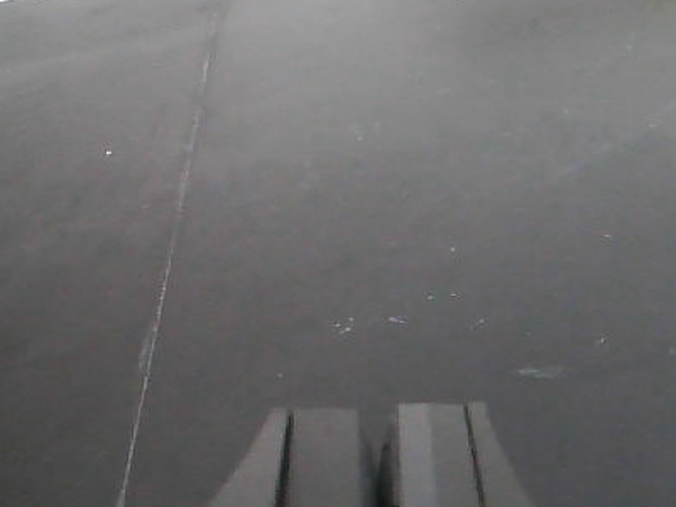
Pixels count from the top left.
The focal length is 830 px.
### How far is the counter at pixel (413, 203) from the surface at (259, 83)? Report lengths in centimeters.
Straight line: 18.5 centimeters.

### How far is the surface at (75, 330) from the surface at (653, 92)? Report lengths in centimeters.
Straight line: 30.5 centimeters.

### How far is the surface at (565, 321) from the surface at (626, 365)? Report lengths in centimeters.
Straight line: 3.0 centimeters.

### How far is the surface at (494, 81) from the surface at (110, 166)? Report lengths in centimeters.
Straight line: 22.4 centimeters.

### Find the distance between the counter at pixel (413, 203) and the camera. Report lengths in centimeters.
39.1 centimeters, roughly.

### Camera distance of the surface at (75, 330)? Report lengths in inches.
About 14.5 inches.

